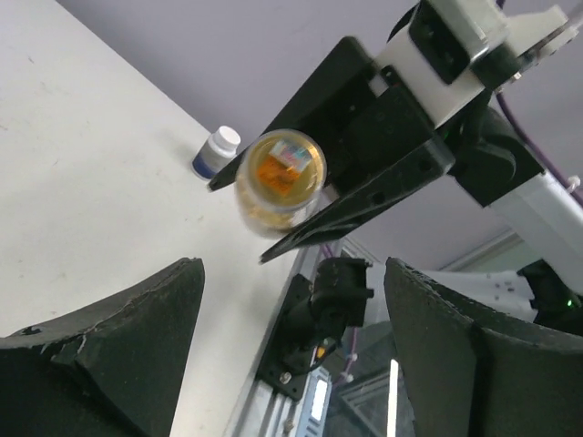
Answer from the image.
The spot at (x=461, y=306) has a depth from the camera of 9.1 centimetres.
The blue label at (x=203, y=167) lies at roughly 57.8 centimetres from the camera.
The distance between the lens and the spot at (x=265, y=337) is 48.8 centimetres.
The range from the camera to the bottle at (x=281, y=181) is 17.4 centimetres.
